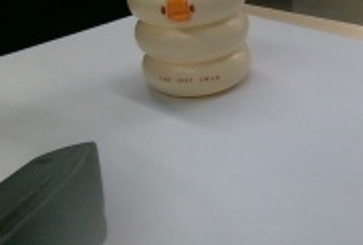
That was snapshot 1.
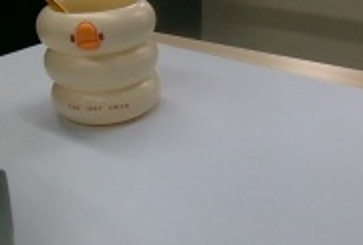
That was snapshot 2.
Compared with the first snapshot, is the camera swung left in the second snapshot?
no
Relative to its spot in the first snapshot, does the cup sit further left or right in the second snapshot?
left
